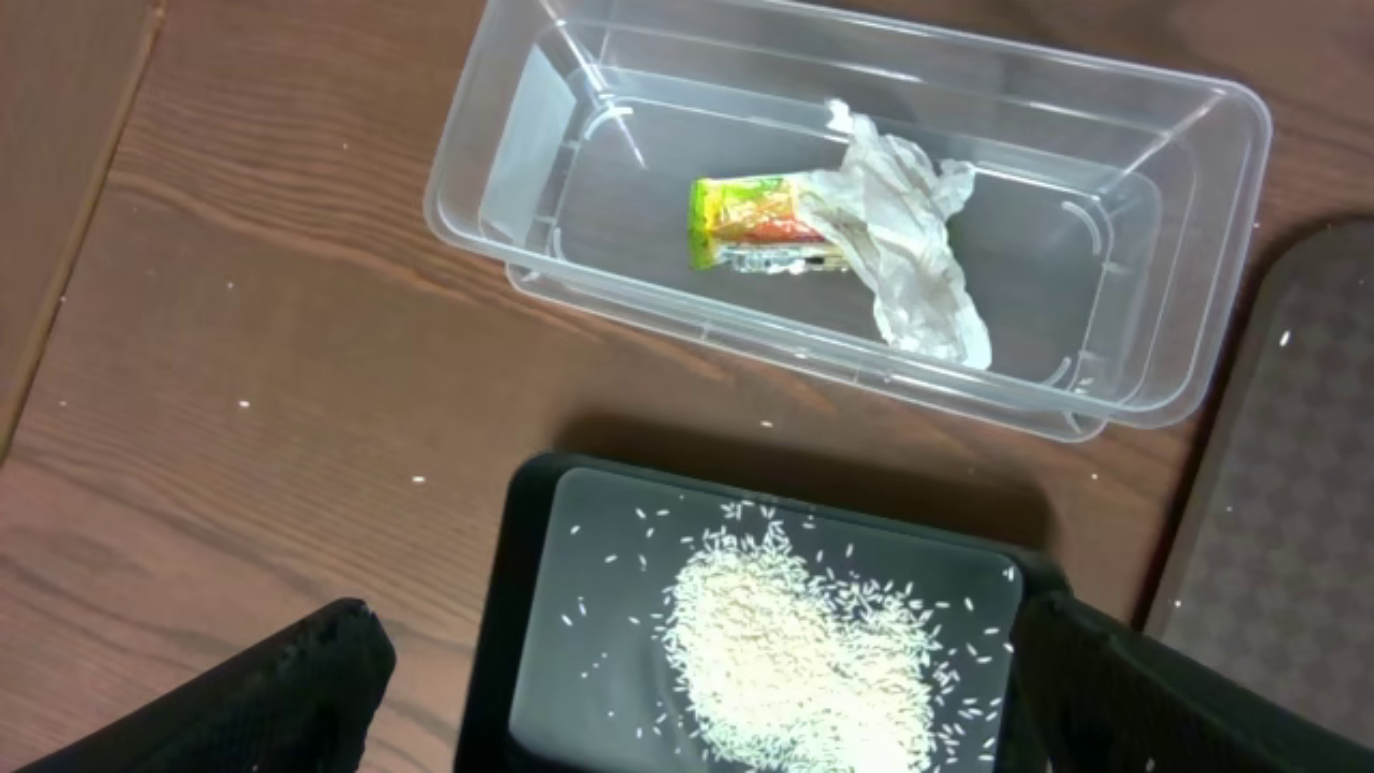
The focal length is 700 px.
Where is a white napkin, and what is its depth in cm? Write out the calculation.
Location: (874, 205)
Endpoints: (880, 135), (900, 349)
Span in the image = √((900 - 880)² + (349 - 135)²) = 215 px
Physical span ≈ 10.1 cm
Distance = focal length × physical span / span in the image = 700 × 10.1 / 215 = 32.9 cm
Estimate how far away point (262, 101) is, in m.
0.455
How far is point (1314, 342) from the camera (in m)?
0.330
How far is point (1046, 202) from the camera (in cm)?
35.6
